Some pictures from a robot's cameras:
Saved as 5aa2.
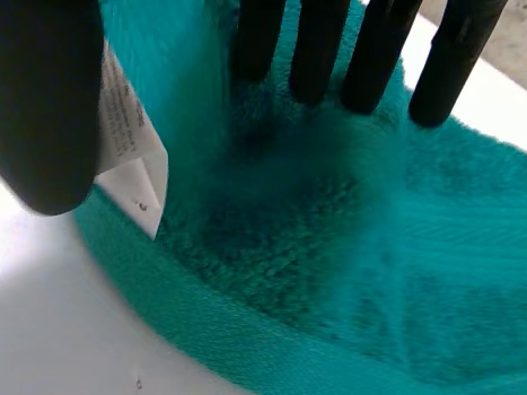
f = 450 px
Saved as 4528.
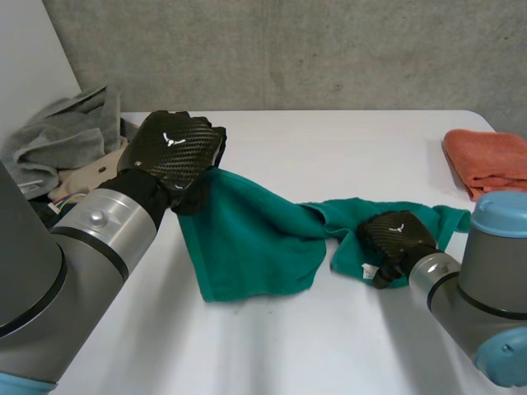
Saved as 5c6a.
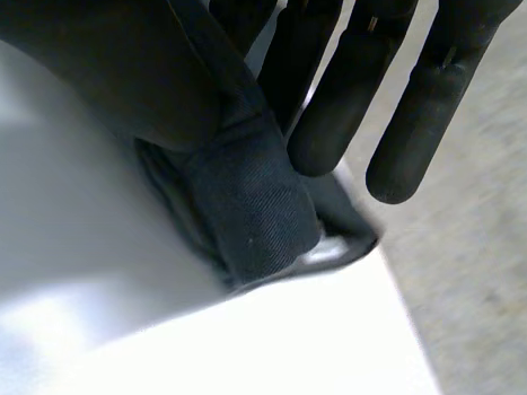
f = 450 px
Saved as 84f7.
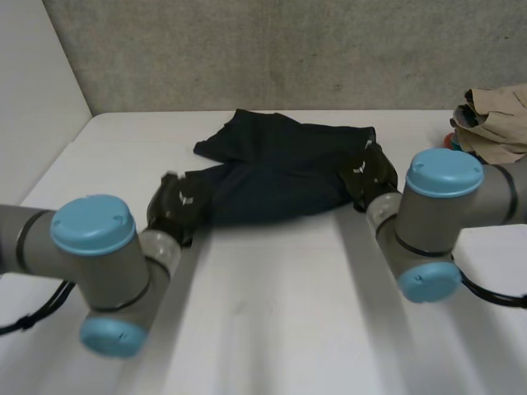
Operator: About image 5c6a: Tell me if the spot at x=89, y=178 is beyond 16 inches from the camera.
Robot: No
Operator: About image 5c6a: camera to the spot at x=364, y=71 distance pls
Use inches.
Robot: About 5.1 inches
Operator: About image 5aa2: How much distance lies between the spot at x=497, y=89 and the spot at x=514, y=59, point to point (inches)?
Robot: About 4.8 inches
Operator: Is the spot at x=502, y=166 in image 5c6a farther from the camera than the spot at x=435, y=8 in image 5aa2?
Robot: No
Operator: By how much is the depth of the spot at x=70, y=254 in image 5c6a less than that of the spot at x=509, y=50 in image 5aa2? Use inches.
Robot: 16.1 inches
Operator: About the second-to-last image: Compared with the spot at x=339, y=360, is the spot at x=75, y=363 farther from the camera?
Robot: No
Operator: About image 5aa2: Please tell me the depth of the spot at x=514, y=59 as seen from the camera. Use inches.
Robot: About 23.3 inches
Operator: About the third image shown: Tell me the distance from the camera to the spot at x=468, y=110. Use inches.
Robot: About 21.1 inches
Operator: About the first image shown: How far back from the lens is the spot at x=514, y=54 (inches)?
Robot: About 23.2 inches
